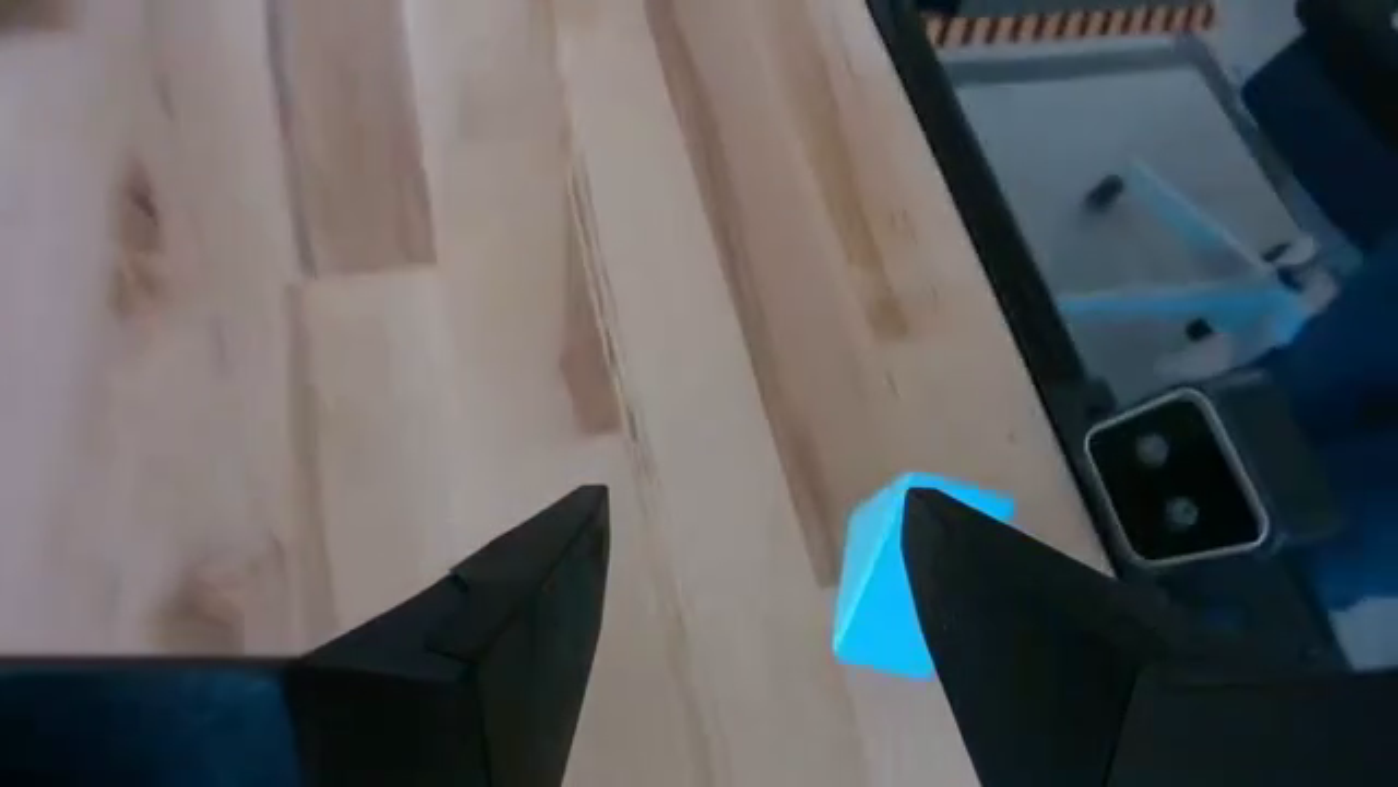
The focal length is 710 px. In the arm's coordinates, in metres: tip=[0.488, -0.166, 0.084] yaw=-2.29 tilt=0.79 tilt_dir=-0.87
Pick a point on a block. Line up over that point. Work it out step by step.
Block: pixel (879, 589)
Spot straight below the gripper: (692, 609)
Error right in the picture ~ 0.047 m
Error up in the picture ~ 0.004 m
Picture right, in the arm's axes = (cos(yaw), sin(yaw)) = (cos(-2.29), sin(-2.29)) = (-0.659, -0.752)
Picture up, in the arm's axes = (-sin(yaw), cos(yaw)) = (0.752, -0.659)
Move = error right * picture right + error up * picture up = 0.047 * (-0.659, -0.752) + 0.004 * (0.752, -0.659) = (-0.028, -0.038) m
Target = tip + move = (0.488, -0.166) + (-0.028, -0.038) = (0.460, -0.204) m
Length of the move = sqrt((-0.028)**2 + (-0.038)**2) = 0.047 m
Lined up to begin with (within 0.02 m)? 0.047 >= 0.02, so no
